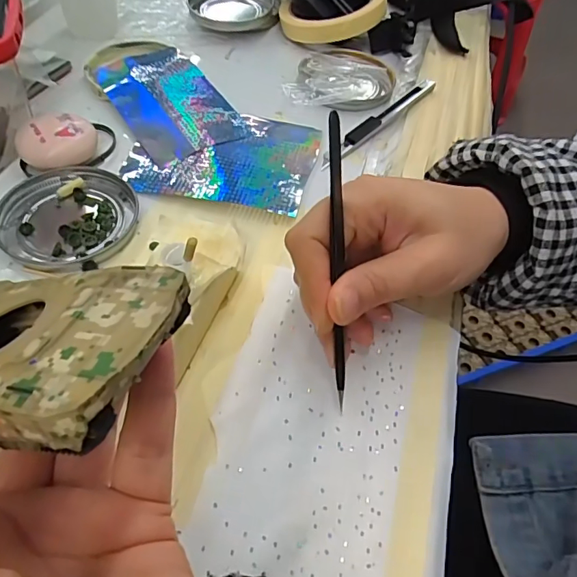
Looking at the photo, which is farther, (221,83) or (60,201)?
(221,83)

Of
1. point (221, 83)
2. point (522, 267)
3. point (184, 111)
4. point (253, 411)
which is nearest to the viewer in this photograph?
point (253, 411)

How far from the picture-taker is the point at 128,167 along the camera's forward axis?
32.4cm

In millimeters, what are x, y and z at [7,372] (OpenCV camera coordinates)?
(-63, 19, 109)

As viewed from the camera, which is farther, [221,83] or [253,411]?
[221,83]

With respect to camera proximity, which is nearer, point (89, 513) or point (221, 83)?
point (89, 513)

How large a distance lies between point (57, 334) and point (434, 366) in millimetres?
191

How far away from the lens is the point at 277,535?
0.649ft

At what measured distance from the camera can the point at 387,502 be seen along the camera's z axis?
209 millimetres

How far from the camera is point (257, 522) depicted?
20.1 cm

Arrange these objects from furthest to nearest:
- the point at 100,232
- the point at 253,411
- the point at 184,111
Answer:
1. the point at 184,111
2. the point at 100,232
3. the point at 253,411

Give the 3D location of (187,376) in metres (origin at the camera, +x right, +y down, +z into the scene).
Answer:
(-0.049, 0.042, 0.235)

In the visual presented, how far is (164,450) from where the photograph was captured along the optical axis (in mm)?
147

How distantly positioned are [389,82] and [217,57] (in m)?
0.15

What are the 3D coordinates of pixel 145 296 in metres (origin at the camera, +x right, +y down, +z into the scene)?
(-0.036, 0.002, 0.121)

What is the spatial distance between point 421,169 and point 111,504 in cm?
28.2

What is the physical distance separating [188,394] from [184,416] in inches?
0.42

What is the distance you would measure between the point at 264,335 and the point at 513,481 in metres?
0.27

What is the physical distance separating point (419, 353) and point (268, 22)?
0.35 metres

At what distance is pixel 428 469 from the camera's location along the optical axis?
0.22 m

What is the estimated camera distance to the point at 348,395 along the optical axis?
23.5 cm

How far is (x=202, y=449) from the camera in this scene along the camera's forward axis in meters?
0.21

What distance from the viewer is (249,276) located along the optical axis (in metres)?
0.28
